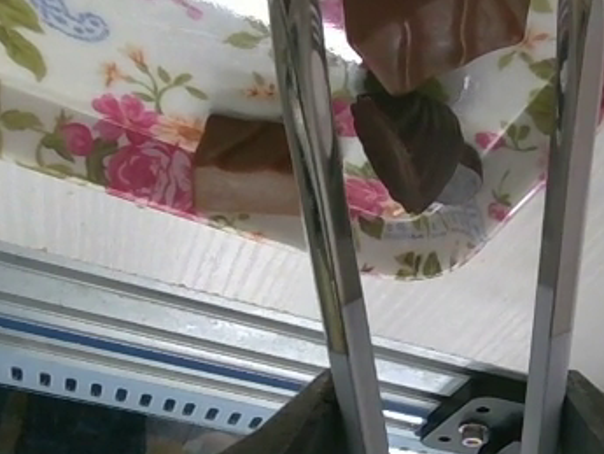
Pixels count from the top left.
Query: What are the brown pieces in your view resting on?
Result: A floral-patterned tray
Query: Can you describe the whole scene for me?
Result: I see several brown pieces that look like chocolates, resting on a shiny white tray with pink roses and green leaves. The tray sits on a pale surface with a metal rail and a strip of small slots along its edge. Two long metal gripper fingers reach across the view.
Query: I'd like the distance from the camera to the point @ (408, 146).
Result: 16.8cm from the camera.
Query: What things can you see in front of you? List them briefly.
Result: Brown chocolate-like pieces, a floral tray, a pale surface, metal rails, gripper fingers
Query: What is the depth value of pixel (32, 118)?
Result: Around 20.9cm.
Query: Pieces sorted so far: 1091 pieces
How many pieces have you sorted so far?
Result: 1091 pieces
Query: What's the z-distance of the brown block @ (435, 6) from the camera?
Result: Somewhere near 14.8cm.
